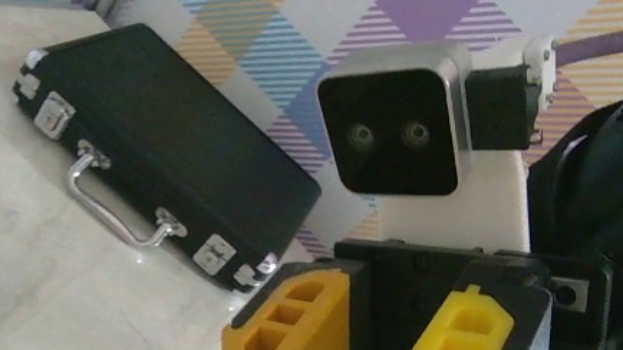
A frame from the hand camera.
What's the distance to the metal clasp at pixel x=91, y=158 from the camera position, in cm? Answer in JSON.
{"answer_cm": 52}
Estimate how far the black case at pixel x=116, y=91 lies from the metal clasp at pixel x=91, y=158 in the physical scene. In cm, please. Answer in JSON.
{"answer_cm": 7}
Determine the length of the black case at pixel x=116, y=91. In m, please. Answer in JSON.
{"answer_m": 0.29}
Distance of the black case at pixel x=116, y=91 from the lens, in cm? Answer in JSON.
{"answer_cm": 54}
